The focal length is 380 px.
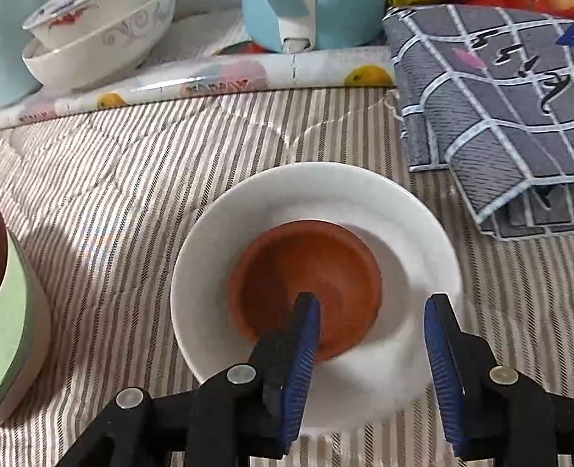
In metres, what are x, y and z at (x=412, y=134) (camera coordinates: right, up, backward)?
(0.081, 0.065, -0.231)

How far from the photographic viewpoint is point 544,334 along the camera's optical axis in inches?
6.70

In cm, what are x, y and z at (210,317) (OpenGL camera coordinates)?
(-3.5, -3.7, -16.2)

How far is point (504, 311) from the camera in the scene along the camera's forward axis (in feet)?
0.598

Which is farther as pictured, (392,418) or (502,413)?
(392,418)

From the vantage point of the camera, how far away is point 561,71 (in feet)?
0.665

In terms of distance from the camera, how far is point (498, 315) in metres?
0.182

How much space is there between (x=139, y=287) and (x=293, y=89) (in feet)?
0.652

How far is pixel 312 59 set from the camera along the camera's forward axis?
27.8cm

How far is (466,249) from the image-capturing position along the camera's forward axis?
0.205 meters

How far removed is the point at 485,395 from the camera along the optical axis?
0.225 ft

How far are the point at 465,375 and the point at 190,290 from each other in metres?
0.119

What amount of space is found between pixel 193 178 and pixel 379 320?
0.169m

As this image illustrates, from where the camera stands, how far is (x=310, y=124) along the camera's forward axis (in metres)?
0.279

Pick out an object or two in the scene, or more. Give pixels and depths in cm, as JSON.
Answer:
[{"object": "orange-brown bowl", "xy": [304, 281], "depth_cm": 18.1}, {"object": "white plate", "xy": [316, 196], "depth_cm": 18.5}]

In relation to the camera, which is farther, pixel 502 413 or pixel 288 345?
pixel 288 345

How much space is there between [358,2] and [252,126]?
142 mm

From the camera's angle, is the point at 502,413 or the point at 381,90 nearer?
the point at 502,413
